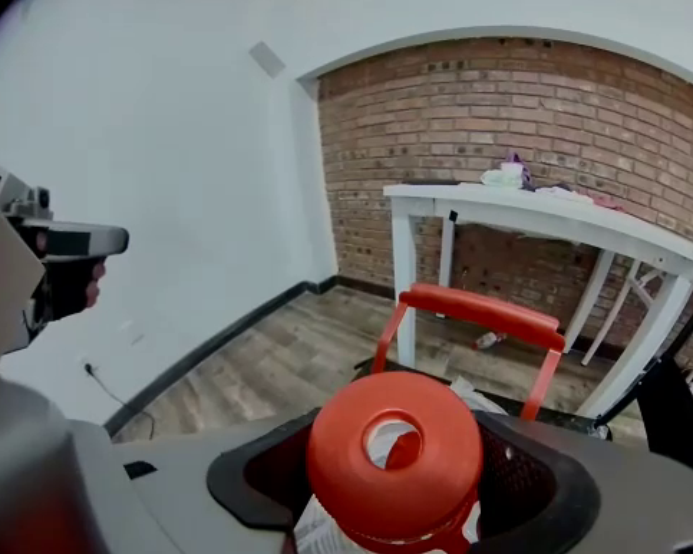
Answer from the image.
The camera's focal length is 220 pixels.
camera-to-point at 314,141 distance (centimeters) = 132.0
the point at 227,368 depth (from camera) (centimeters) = 109.6
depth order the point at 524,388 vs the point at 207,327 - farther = point at 207,327
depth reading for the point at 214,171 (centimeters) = 109.3
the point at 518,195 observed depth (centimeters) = 35.3
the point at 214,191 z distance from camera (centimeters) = 112.1
